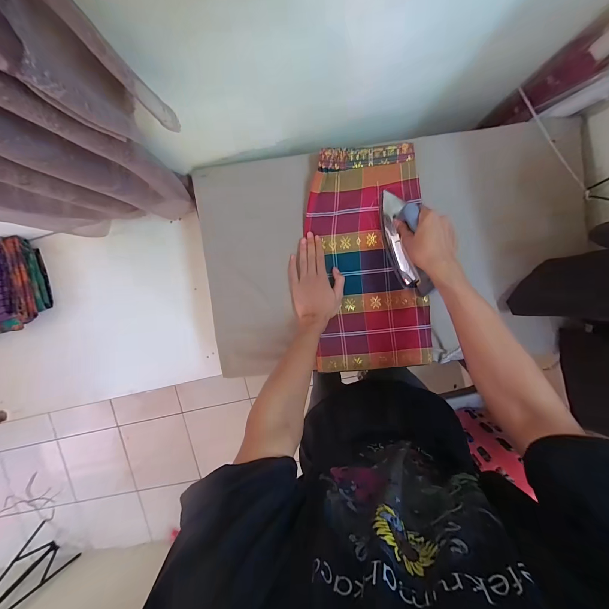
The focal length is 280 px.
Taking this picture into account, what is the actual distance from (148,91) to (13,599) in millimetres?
2739

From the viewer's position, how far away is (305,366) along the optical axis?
0.46 metres

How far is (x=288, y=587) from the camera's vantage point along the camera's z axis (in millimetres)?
213

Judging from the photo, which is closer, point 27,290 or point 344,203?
point 344,203

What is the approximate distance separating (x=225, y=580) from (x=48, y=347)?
1022 millimetres

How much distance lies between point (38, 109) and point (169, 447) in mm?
1959

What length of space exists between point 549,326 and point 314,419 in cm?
54.5

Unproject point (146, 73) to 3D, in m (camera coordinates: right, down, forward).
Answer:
(-0.196, -0.285, 0.340)

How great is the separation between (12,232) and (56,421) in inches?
65.95

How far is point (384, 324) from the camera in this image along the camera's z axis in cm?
60.3

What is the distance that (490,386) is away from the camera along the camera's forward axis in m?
0.36

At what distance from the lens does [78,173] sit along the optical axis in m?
0.46

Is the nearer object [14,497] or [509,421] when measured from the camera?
[509,421]

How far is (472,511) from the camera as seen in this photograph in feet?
0.84

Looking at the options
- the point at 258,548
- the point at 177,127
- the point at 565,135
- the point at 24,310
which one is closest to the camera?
the point at 258,548

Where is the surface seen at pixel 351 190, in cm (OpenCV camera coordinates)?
(10.1, -24.4, 59.1)

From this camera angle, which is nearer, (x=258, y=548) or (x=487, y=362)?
(x=258, y=548)

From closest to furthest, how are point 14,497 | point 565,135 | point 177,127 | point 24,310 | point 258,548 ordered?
point 258,548, point 177,127, point 565,135, point 24,310, point 14,497

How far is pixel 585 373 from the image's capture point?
586mm

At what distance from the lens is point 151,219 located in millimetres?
766

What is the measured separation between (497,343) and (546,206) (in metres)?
0.43

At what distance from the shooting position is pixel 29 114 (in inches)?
12.09

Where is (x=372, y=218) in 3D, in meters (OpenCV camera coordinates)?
(0.146, -0.185, 0.589)
